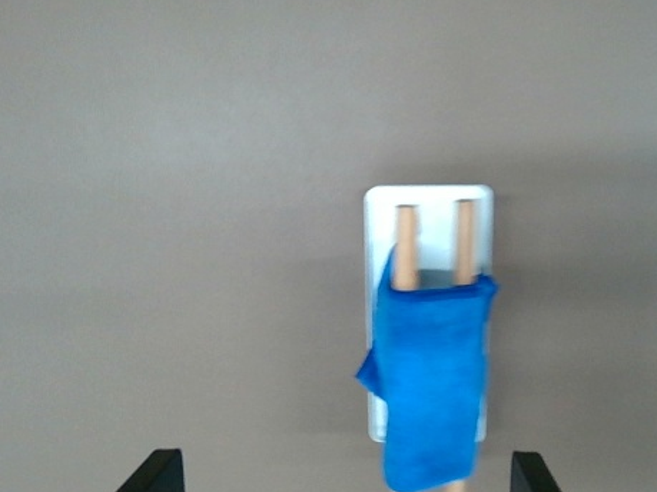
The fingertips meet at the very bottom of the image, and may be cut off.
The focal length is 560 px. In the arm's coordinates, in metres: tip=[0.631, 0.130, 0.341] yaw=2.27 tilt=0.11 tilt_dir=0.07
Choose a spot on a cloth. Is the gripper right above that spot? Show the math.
Cloth: pixel (424, 366)
Going straight down, the gripper lands at: (386, 314)
Gap right in the picture ~ 0.025 m
Gap up in the picture ~ -0.038 m
Picture right, in the arm's axes = (cos(yaw), sin(yaw)) = (cos(2.27), sin(2.27)) = (-0.644, 0.765)
Picture up, in the arm's axes = (-sin(yaw), cos(yaw)) = (-0.765, -0.644)
Move = gap right * picture right + gap up * picture up = 0.025 * (-0.644, 0.765) + (-0.038) * (-0.765, -0.644) = (0.013, 0.044) m
Target = tip + move = (0.631, 0.130) + (0.013, 0.044) = (0.644, 0.174) m
Distance to move = sqrt(0.013**2 + 0.044**2) = 0.046 m
Lined up (within 0.02 m)? 0.046 >= 0.02, so no
